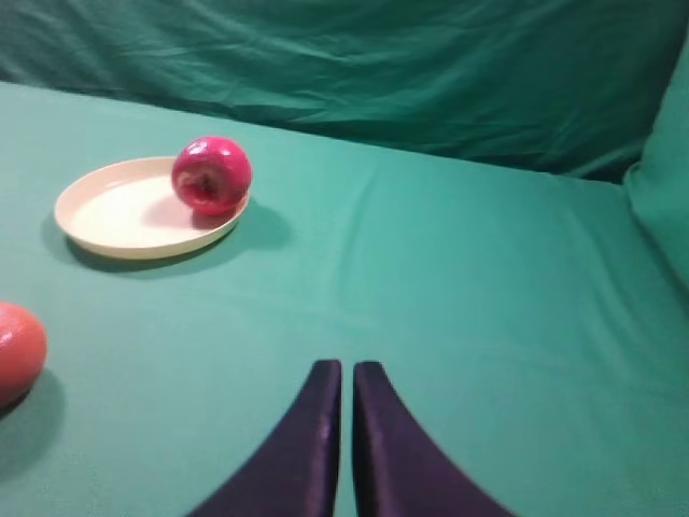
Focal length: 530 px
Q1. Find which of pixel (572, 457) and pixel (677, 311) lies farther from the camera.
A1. pixel (677, 311)

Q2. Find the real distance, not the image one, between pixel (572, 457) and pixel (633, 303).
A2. 19.5 centimetres

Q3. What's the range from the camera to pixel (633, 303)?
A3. 48.2 centimetres

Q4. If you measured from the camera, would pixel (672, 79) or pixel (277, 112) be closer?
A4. pixel (672, 79)

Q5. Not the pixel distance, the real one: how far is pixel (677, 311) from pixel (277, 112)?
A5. 56.5 centimetres

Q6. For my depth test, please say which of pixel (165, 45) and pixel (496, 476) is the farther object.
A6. pixel (165, 45)

